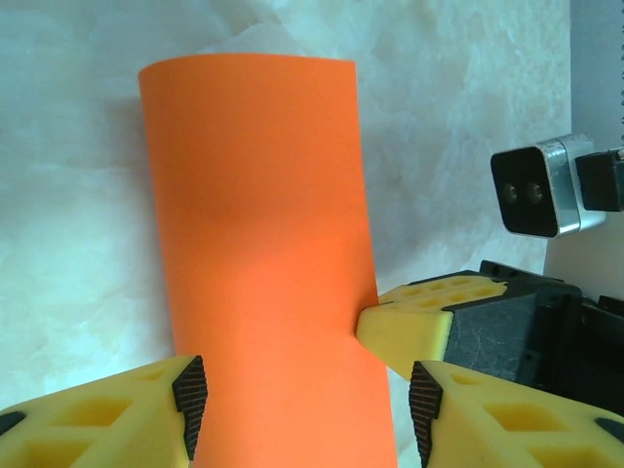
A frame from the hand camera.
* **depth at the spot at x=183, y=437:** 8 cm
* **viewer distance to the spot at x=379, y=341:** 16 cm
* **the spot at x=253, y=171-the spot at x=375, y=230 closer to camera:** The spot at x=253, y=171
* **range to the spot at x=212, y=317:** 14 cm
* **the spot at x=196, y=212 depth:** 14 cm
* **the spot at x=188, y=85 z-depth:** 13 cm
